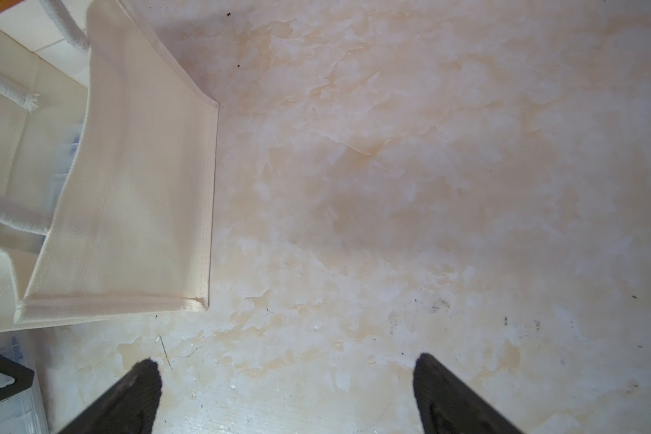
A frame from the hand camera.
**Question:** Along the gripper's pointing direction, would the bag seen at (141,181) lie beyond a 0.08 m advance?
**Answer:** Yes.

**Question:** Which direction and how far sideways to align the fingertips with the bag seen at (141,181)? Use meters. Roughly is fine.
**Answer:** Left 0.12 m.

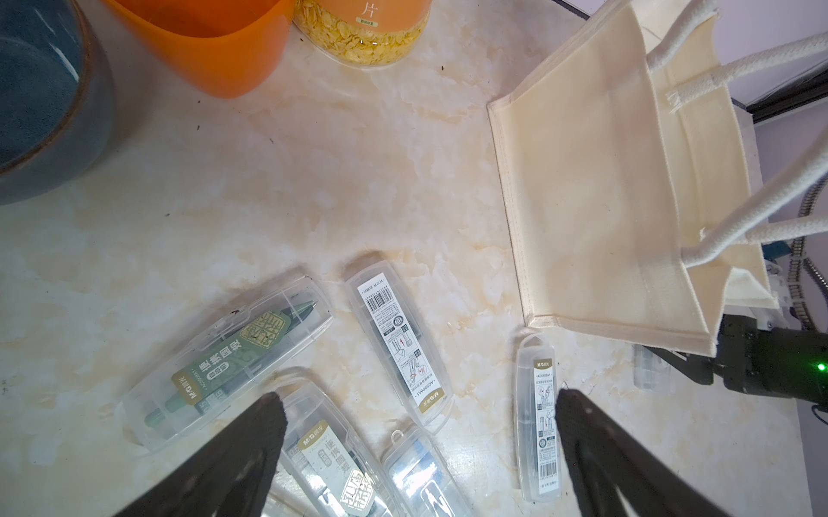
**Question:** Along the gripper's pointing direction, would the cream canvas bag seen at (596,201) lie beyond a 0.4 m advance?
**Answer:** No.

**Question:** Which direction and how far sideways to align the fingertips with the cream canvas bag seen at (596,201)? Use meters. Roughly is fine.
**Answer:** Right 0.14 m.

